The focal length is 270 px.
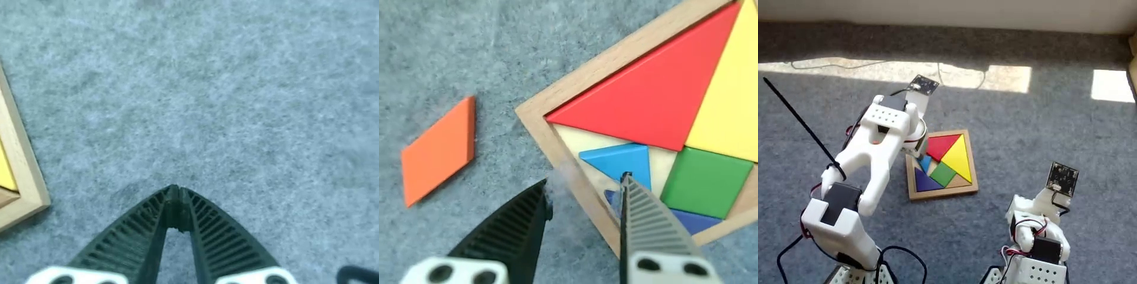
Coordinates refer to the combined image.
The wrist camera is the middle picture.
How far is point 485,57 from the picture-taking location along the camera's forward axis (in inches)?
5.00

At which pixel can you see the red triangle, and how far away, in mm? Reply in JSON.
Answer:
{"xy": [645, 94], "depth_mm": 121}

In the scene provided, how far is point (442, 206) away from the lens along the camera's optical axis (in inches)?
6.16

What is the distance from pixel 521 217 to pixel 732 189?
10.7 cm

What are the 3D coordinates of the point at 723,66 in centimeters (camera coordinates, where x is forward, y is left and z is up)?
(11.6, -6.7, 3.2)

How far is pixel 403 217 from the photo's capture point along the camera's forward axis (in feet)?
0.53

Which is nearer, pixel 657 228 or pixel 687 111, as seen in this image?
pixel 657 228

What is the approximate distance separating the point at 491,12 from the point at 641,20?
0.07 metres

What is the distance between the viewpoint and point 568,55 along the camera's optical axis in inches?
4.95

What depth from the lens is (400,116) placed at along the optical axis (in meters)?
0.14

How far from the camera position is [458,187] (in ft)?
0.50

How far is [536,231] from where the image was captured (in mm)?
106

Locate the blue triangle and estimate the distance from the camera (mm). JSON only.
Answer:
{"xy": [623, 163], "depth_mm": 134}

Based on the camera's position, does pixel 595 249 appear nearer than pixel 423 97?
No

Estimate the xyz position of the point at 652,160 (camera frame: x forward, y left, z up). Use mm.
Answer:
(140, -44, -10)

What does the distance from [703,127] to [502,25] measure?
0.10 metres

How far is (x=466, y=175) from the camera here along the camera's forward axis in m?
0.15

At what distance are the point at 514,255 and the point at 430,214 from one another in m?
0.10

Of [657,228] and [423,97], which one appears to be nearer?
[657,228]

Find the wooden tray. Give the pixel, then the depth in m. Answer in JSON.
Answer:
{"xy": [574, 89], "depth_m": 0.122}
